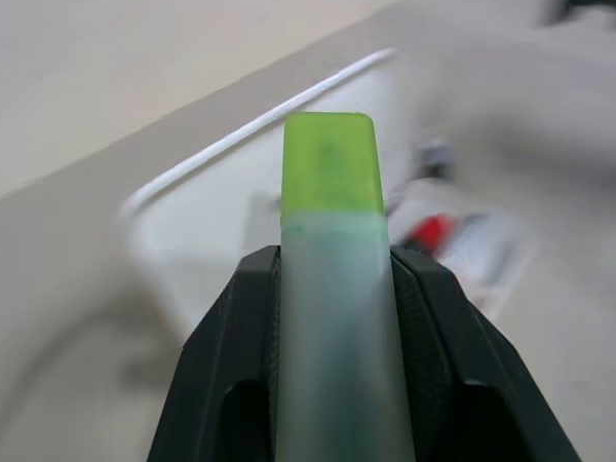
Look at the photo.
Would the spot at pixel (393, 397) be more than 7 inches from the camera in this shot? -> No.
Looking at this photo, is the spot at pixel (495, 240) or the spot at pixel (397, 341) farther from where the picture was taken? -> spot at pixel (495, 240)
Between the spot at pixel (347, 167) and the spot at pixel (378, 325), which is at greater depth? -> spot at pixel (347, 167)
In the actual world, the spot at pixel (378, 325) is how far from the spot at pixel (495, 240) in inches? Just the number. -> 7.8
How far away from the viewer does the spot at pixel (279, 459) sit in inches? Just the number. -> 2.8
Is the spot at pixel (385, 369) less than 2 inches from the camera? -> No.
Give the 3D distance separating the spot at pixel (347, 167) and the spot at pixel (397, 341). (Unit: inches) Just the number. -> 1.8
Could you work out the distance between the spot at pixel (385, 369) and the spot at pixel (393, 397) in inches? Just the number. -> 0.2
